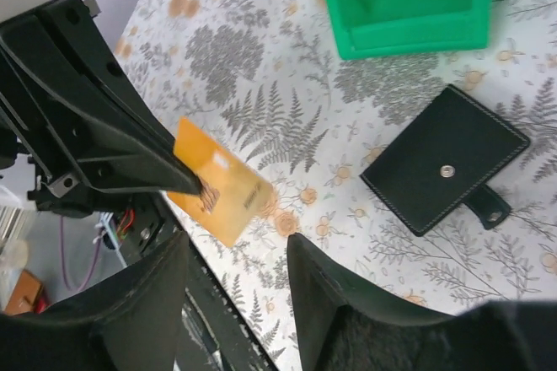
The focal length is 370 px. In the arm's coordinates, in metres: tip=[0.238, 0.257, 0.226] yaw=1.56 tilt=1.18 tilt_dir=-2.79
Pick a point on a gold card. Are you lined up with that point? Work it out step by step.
Gold card: pixel (234, 196)
Going straight down, the gripper lands at: (405, 247)
Error right in the image ≈ -0.021 m
Error up in the image ≈ 0.023 m
Image right, in the arm's axes = (cos(yaw), sin(yaw)) = (cos(1.56), sin(1.56)) = (0.011, 1.000)
Image up, in the arm's axes = (-sin(yaw), cos(yaw)) = (-1.000, 0.011)
Move = error right × image right + error up × image up = -0.021 × (0.011, 1.000) + 0.023 × (-1.000, 0.011) = (-0.023, -0.021) m
New position = tip + move = (0.238, 0.257) + (-0.023, -0.021) = (0.215, 0.236) m
Length of the move = √((-0.023)² + (-0.021)²) = 0.031 m
Lined up (within 0.02 m)? 0.031 ≥ 0.02, so no
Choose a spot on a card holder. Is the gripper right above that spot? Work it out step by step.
Card holder: pixel (428, 176)
Going straight down, the gripper lands at: (405, 247)
Error right in the image ≈ 0.027 m
Error up in the image ≈ 0.056 m
Image right, in the arm's axes = (cos(yaw), sin(yaw)) = (cos(1.56), sin(1.56)) = (0.011, 1.000)
Image up, in the arm's axes = (-sin(yaw), cos(yaw)) = (-1.000, 0.011)
Move = error right × image right + error up × image up = 0.027 × (0.011, 1.000) + 0.056 × (-1.000, 0.011) = (-0.056, 0.028) m
New position = tip + move = (0.238, 0.257) + (-0.056, 0.028) = (0.182, 0.285) m
Length of the move = √((-0.056)² + 0.028²) = 0.063 m
Lined up (within 0.02 m)? 0.063 ≥ 0.02, so no
